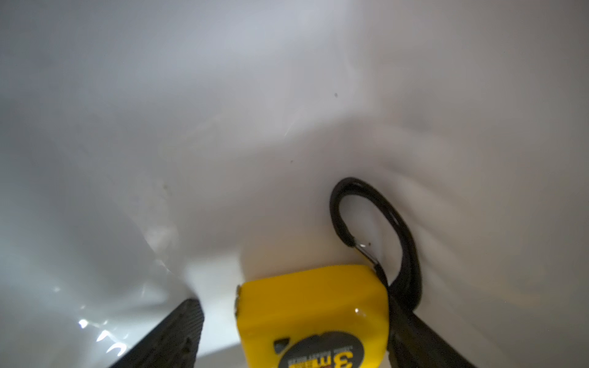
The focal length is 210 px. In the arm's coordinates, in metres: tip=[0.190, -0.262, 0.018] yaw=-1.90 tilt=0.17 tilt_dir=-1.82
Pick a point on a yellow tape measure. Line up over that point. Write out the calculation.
Yellow tape measure: at (313, 312)
Where the gripper would land: (291, 308)
Error right in the picture ≈ 0.006 m
Error up in the picture ≈ 0.017 m
Picture right, in the arm's axes = (cos(yaw), sin(yaw)) = (cos(-1.90), sin(-1.90)) = (-0.323, -0.946)
Picture up, in the arm's axes = (-sin(yaw), cos(yaw)) = (0.946, -0.323)
Move = error right * picture right + error up * picture up = 0.006 * (-0.323, -0.946) + 0.017 * (0.946, -0.323) = (0.014, -0.011) m
New position = tip + move = (0.190, -0.262) + (0.014, -0.011) = (0.204, -0.273) m
Distance to move = sqrt(0.014^2 + (-0.011)^2) = 0.018 m
Lined up to begin with (within 0.02 m)? 0.018 < 0.02, so yes
